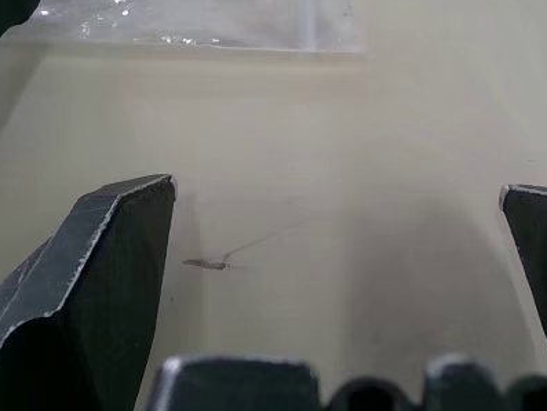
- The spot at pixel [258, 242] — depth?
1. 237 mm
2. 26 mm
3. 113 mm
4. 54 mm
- 3
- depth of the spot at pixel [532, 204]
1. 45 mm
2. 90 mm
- 2
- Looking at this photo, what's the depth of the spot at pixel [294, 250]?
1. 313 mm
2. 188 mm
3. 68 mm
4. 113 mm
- 4
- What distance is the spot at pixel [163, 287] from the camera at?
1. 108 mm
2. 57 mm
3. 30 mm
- 1
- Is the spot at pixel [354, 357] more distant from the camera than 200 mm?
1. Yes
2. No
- 2
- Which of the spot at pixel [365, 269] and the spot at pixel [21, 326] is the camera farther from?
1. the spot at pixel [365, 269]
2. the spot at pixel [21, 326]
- 1
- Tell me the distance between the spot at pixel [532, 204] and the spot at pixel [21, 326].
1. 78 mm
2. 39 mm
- 1
